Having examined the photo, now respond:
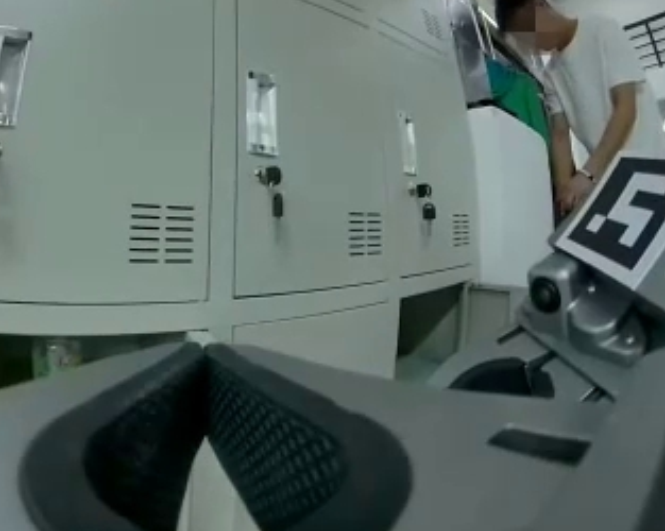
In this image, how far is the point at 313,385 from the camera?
83mm

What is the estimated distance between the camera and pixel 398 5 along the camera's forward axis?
54.1 centimetres

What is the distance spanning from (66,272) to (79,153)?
0.114 metres

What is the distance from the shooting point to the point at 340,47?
1.412 feet

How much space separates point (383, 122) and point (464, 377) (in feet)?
1.397

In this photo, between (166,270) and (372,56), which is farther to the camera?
(372,56)

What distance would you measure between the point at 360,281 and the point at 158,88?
1.194ft

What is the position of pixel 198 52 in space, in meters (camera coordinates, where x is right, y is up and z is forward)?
(-0.133, 0.235, 0.280)

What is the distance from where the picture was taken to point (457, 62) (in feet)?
2.284

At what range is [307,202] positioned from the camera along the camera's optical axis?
0.402m

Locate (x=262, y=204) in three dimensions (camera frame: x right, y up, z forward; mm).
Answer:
(-77, 67, 358)

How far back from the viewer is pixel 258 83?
337 millimetres

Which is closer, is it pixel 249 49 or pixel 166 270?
pixel 166 270

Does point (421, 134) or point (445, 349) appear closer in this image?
point (421, 134)

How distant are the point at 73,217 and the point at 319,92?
349mm

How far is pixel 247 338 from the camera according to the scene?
363mm

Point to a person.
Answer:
(576,77)

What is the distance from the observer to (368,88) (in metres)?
0.473
